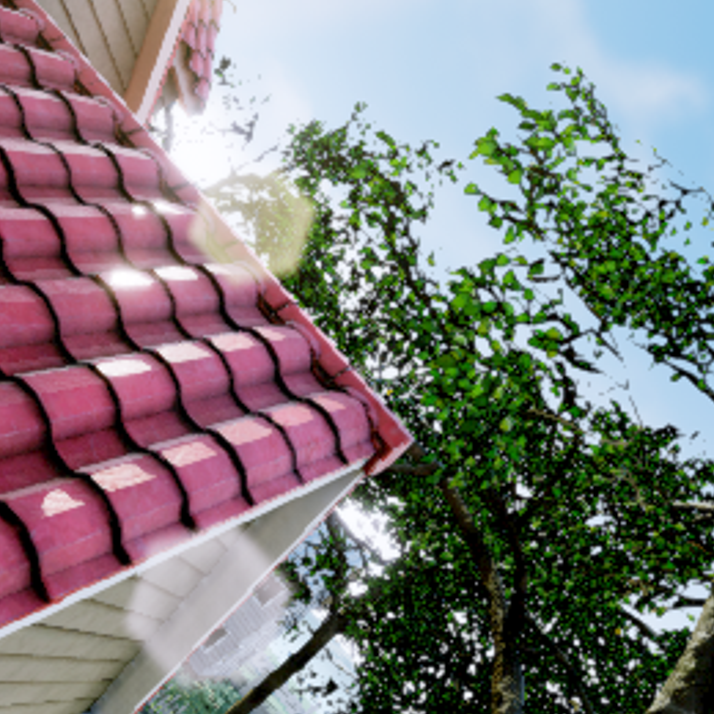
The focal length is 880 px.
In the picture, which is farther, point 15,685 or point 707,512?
point 707,512

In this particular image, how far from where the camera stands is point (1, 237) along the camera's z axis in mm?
4293

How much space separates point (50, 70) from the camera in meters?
5.89

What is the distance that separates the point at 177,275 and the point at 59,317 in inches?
39.1

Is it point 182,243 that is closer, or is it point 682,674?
point 182,243

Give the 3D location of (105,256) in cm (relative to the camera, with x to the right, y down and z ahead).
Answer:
(-145, -57, 487)

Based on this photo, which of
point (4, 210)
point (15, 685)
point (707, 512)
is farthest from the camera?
point (707, 512)

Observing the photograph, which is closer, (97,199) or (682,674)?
(97,199)

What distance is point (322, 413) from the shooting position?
16.3 feet

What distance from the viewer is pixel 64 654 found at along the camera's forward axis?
537 centimetres

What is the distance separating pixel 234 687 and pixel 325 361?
45.0 m

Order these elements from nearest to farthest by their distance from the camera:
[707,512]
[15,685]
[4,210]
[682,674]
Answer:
[4,210] → [15,685] → [682,674] → [707,512]

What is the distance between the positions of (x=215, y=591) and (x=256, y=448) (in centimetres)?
248

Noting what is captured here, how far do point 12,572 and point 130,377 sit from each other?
1.28m

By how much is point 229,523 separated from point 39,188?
2.30 metres

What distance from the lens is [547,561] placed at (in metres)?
10.5

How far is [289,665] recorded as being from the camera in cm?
2374

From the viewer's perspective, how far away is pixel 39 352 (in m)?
4.03

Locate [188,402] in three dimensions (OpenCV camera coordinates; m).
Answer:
(-0.88, 0.24, 4.40)

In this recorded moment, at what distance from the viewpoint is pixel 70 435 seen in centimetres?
375

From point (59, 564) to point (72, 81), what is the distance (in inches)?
159

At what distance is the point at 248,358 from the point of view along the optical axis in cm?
488

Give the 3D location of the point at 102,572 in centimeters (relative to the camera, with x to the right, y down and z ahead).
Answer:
(-103, 87, 340)
